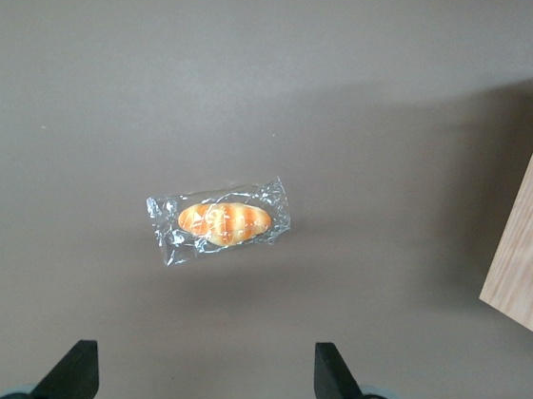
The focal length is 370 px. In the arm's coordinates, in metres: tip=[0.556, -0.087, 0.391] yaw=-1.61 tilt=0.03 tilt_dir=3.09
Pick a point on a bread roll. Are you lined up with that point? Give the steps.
Bread roll: pixel (220, 222)
Going straight down, the gripper lands at: (221, 197)
Gap right in the image ≈ -0.002 m
Gap up in the image ≈ -0.035 m
Image right, in the arm's axes = (cos(yaw), sin(yaw)) = (cos(-1.61), sin(-1.61)) = (-0.039, -0.999)
Image up, in the arm's axes = (-sin(yaw), cos(yaw)) = (0.999, -0.039)
Move = gap right * image right + gap up * image up = -0.002 * (-0.039, -0.999) + (-0.035) * (0.999, -0.039) = (-0.035, 0.003) m
Goal = tip + move = (0.556, -0.087) + (-0.035, 0.003) = (0.521, -0.084) m
Length of the move = sqrt((-0.035)^2 + 0.003^2) = 0.035 m
Lined up (within 0.02 m)? 0.035 >= 0.02, so no
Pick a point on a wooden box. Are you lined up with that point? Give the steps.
Wooden box: pixel (516, 264)
Going straight down, the gripper lands at: (221, 197)
Gap right in the image ≈ 0.351 m
Gap up in the image ≈ -0.065 m
Image right, in the arm's axes = (cos(yaw), sin(yaw)) = (cos(-1.61), sin(-1.61)) = (-0.039, -0.999)
Image up, in the arm's axes = (-sin(yaw), cos(yaw)) = (0.999, -0.039)
Move = gap right * image right + gap up * image up = 0.351 * (-0.039, -0.999) + (-0.065) * (0.999, -0.039) = (-0.079, -0.348) m
Goal = tip + move = (0.556, -0.087) + (-0.079, -0.348) = (0.477, -0.435) m
Length of the move = sqrt((-0.079)^2 + (-0.348)^2) = 0.357 m
Lined up (within 0.02 m)? 0.357 >= 0.02, so no
